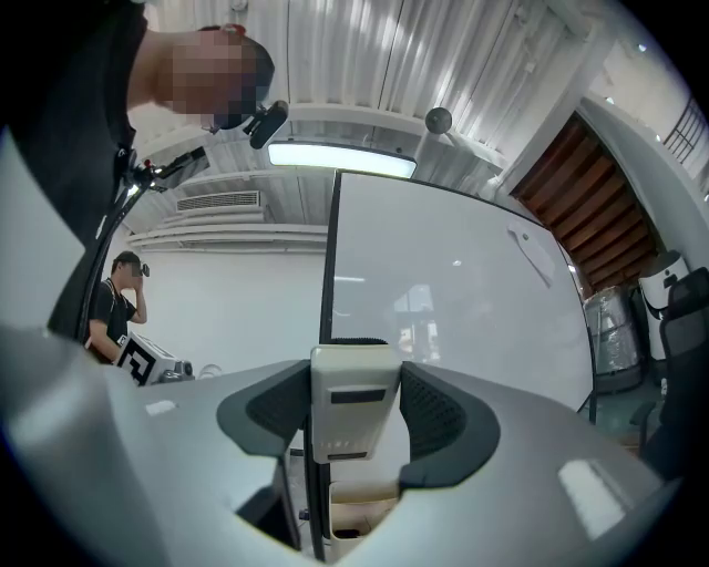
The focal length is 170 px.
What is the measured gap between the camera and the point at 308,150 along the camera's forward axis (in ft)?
3.47

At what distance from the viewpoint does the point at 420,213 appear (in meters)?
0.43

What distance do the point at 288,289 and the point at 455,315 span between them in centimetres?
210.7

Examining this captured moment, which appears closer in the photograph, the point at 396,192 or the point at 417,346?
the point at 417,346

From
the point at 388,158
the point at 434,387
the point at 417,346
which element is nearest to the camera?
the point at 434,387

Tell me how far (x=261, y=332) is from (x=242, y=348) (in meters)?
0.31

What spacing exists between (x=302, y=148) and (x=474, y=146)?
1469mm

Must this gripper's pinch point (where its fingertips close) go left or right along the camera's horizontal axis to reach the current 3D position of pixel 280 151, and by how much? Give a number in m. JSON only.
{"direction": "left", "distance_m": 0.575}

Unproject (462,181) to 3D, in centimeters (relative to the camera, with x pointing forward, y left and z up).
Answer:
(157.4, -123.6, 116.3)

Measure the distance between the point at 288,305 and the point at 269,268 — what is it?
621mm

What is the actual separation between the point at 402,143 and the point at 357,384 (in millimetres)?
1860

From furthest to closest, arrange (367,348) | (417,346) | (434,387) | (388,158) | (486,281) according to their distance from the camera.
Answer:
1. (388,158)
2. (486,281)
3. (417,346)
4. (367,348)
5. (434,387)

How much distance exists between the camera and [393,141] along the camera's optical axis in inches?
49.87

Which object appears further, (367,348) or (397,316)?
(397,316)

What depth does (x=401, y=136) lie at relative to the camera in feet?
3.99

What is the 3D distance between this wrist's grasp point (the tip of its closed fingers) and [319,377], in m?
0.03

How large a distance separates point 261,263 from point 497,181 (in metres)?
3.10

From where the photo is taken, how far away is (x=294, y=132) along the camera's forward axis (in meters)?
1.17

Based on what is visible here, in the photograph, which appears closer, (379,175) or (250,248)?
(379,175)

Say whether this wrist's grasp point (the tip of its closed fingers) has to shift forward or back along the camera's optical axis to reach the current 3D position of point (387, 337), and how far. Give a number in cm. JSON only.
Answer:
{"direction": "forward", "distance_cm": 18.0}

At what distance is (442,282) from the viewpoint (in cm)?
35.0

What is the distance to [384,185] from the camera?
1.524ft

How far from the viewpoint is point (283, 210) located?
6.866 ft

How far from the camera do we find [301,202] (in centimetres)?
196.5

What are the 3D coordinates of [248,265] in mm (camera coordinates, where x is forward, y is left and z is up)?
(2158, 1542, 230)

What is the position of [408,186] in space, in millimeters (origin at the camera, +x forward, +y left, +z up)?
(482, -168, 304)

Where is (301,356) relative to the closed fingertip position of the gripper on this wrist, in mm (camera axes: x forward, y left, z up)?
(1683, 619, -816)
